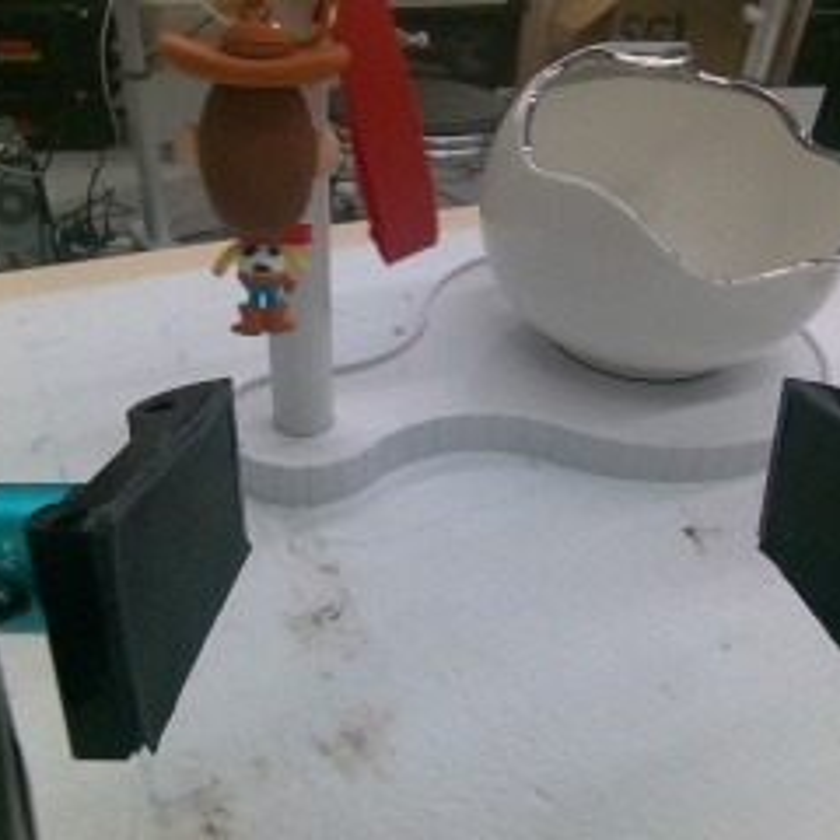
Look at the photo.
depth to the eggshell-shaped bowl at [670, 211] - 333 mm
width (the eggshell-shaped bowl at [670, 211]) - 125 mm
